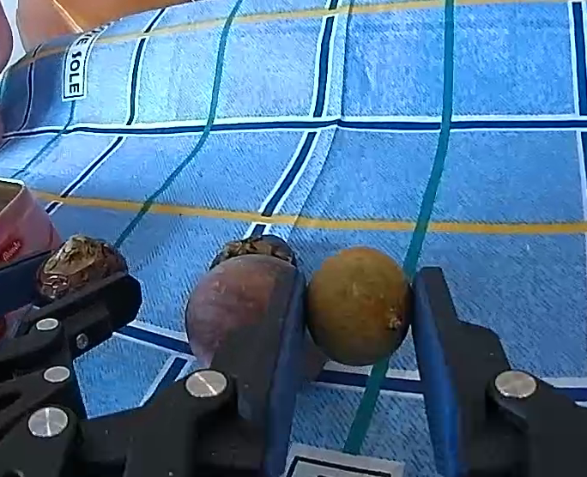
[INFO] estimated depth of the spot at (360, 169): 26.8 centimetres
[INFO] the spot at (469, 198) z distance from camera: 23.2 centimetres
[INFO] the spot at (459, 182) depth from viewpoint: 24.1 centimetres
